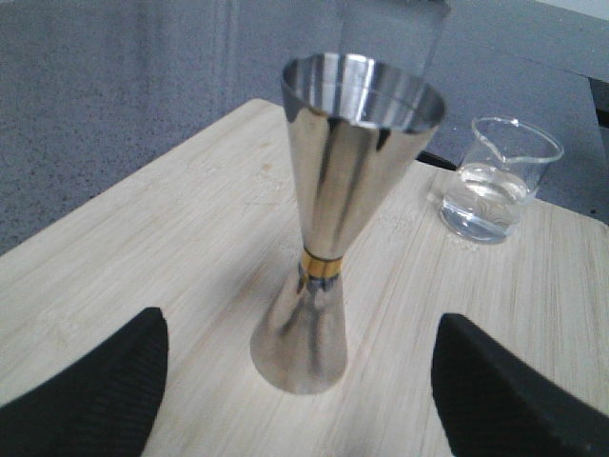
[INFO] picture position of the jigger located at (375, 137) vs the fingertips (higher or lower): higher
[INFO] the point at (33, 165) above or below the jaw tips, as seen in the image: above
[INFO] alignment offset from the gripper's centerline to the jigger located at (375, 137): right 1.8 cm, then up 4.8 cm
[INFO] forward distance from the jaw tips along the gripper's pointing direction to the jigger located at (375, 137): 1.5 cm
